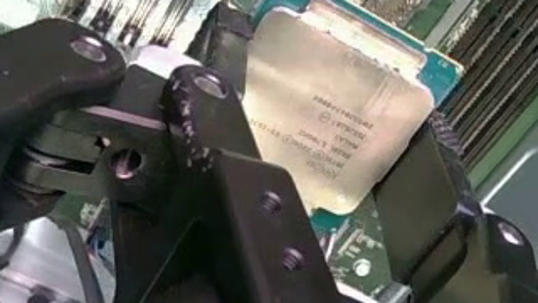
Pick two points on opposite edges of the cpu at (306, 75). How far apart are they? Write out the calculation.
Actual size: about 4.4 cm
Edge pixels: (253, 32), (401, 154)
Apparent size = sqrt((401 - 253)^2 + (154 - 32)^2) = 192 px
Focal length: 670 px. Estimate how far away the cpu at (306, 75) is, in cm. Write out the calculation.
Depth = focal length * actual size / apparent size = 670 * 4.4 / 192 = 15.4 cm
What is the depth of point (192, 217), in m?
0.091
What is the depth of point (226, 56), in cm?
13.0
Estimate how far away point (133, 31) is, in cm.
23.5
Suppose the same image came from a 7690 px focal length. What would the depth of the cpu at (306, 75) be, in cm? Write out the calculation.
Depth = focal length * actual size / apparent size = 7690 * 4.4 / 192 = 176.2 cm
